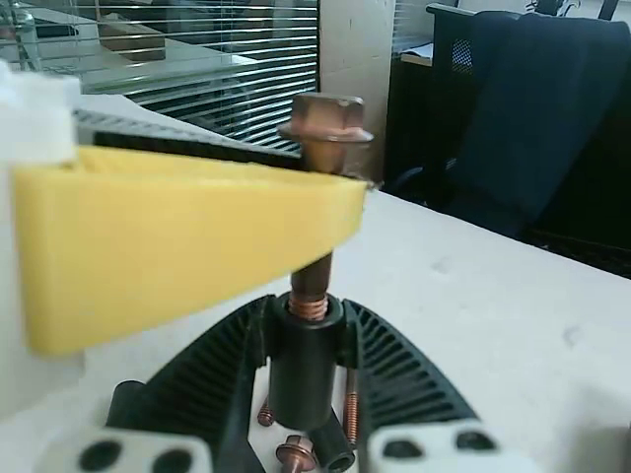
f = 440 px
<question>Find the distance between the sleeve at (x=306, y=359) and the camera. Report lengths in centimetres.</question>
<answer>12 centimetres.</answer>
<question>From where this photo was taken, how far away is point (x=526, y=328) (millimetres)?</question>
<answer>331 millimetres.</answer>
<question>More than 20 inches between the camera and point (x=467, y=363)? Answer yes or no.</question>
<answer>No.</answer>
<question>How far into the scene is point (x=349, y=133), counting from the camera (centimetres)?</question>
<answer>10 centimetres.</answer>
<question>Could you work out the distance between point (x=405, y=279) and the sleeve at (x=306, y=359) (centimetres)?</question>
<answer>25 centimetres.</answer>
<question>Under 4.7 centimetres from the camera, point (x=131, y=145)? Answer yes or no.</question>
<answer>No.</answer>
